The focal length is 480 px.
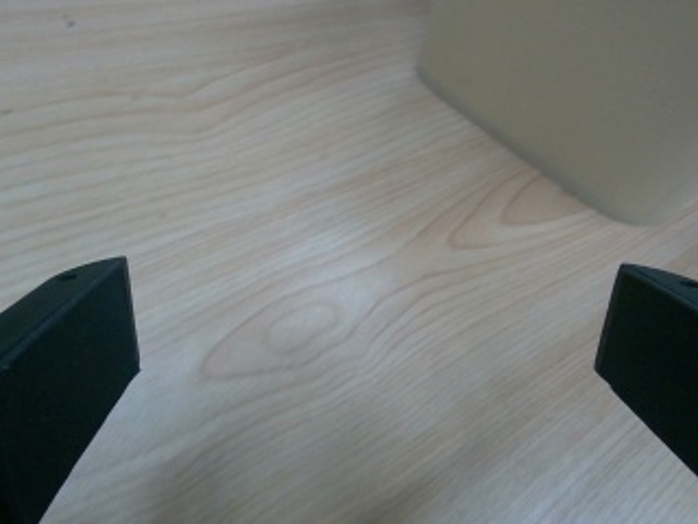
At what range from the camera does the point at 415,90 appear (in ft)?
0.77

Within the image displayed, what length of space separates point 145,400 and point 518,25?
19.2 cm

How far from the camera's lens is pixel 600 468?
0.13m

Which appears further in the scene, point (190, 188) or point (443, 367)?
point (190, 188)

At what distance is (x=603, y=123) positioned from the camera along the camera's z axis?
0.607 feet

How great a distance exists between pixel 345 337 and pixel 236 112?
11.3 cm

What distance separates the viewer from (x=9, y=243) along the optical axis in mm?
140

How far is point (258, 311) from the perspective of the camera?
143mm

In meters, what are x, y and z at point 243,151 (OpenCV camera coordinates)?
(-0.042, -0.043, 0.185)

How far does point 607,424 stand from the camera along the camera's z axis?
0.467 ft

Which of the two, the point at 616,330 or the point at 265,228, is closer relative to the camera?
the point at 616,330

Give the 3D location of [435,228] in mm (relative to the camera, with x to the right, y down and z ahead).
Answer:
(32, -13, 179)

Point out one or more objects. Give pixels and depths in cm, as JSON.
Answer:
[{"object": "container", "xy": [614, 99], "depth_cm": 17.8}]

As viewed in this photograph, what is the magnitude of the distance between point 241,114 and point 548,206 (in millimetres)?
134

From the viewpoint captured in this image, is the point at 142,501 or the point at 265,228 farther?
the point at 265,228

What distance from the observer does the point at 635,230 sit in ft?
0.66

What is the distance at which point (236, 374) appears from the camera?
12.9 cm

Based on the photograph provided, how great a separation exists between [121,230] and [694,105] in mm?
192
